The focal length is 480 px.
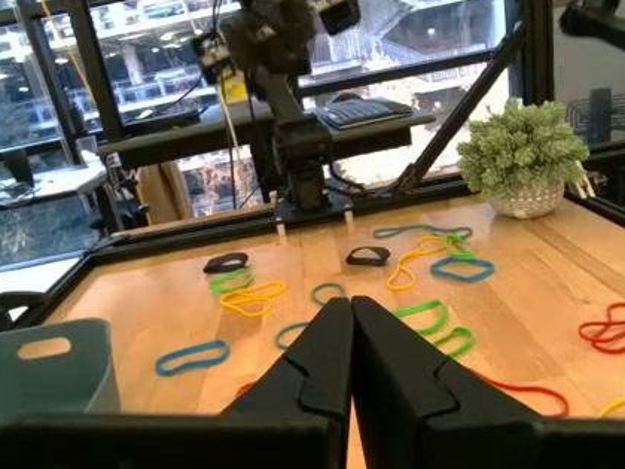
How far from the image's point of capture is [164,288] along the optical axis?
2.126ft

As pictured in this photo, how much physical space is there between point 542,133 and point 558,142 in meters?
0.02

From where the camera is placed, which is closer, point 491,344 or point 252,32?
point 491,344

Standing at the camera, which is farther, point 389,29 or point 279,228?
point 389,29

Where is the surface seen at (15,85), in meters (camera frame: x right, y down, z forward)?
(-1.748, -0.876, 2.796)

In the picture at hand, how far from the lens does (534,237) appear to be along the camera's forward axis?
57.7 cm

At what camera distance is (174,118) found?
3.363 feet

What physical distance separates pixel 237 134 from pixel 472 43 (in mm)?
2127

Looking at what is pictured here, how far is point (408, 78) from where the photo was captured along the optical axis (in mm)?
2694

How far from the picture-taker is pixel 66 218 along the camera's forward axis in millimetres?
3090

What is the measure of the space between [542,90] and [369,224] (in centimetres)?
31.5

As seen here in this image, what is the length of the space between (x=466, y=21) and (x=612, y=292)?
2582 millimetres

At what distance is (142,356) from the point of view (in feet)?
1.61

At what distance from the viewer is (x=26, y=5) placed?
2.57 m

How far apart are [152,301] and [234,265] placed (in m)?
0.12

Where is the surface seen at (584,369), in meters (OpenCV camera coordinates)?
(0.200, 0.100, 0.354)

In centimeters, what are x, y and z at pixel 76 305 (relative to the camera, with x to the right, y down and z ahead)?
(-31.6, 9.6, 64.0)

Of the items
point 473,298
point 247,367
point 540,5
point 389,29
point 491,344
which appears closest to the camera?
point 491,344

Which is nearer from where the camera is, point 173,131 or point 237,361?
point 237,361

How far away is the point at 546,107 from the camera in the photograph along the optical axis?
581mm

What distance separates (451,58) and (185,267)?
95.54 inches

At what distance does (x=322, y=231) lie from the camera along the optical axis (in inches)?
28.78

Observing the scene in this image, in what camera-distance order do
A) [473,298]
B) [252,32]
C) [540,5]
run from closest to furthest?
[473,298] → [252,32] → [540,5]
